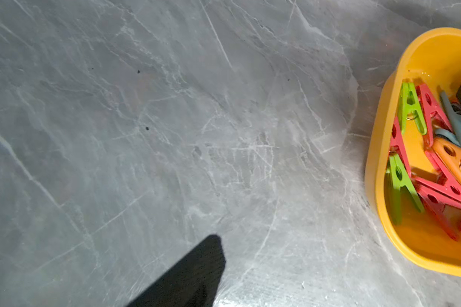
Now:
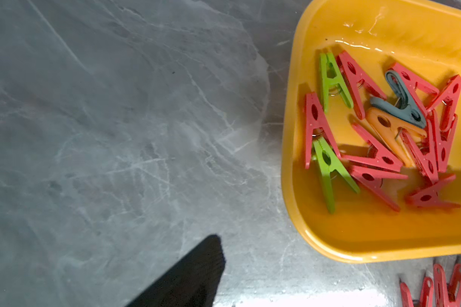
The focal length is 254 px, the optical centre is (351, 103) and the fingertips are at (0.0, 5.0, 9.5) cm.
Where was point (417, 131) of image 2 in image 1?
out of view
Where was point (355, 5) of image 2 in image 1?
[445, 46]
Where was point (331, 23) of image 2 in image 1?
[418, 58]
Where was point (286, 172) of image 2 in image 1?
[373, 177]
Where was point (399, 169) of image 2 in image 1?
out of view
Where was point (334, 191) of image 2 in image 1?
[401, 204]
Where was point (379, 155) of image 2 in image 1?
[447, 184]
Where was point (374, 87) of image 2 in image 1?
[444, 119]
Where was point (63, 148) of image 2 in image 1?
[207, 123]
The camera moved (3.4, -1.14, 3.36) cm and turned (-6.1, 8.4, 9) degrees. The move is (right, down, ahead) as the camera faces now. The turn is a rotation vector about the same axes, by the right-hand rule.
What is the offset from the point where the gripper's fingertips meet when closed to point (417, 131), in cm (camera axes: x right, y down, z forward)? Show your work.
Same point in image 1: out of view, so can't triangulate
Depth by eye ~ 23.1 cm
Right of the camera ~ 6.1 cm
Down from the camera ~ 2.3 cm
Offset = (right, down, depth) - fingertips = (6.1, 2.3, 23.1) - (0.0, 5.0, 9.5) = (6.1, -2.7, 13.6) cm
Would closing now pinch that exact spot? no
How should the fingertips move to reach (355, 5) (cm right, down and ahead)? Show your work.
Same point in image 1: (445, 46)
Lens distortion: small
Corrected for the turn = (445, 46) rotated by (6.1, -8.4, -9) degrees = (395, 9)
Shift in x = 395 - 355 = 40 px
Pixels from centre = 395 - 351 = 44 px
Depth = (focal length * move right - pixels from centre * move ahead) / shift = (254 * 3.4 - 44 * 3.36) / 40 = (863.6 - 147.84) / 40 = 715.76 / 40 = 17.9 cm
Right of the camera ~ 0.3 cm
Down from the camera ~ -6.5 cm
Offset = (right, down, depth) - fingertips = (0.3, -6.5, 17.9) - (0.0, 5.0, 9.5) = (0.3, -11.5, 8.4) cm
Would closing now pinch that exact spot? no
